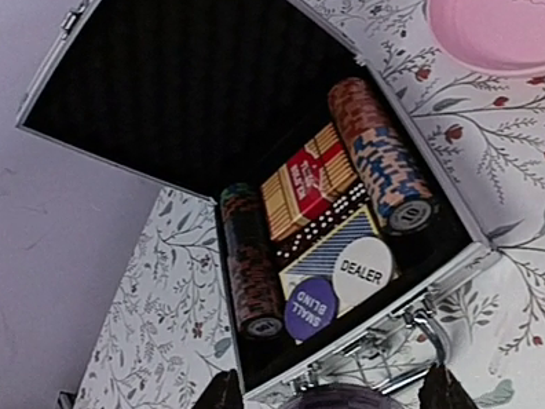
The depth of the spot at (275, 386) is 12 in.
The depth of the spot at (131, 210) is 28 in.
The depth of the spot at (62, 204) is 25 in.
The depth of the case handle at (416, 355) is 11 in.
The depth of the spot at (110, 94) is 13 in.
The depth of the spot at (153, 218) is 25 in.
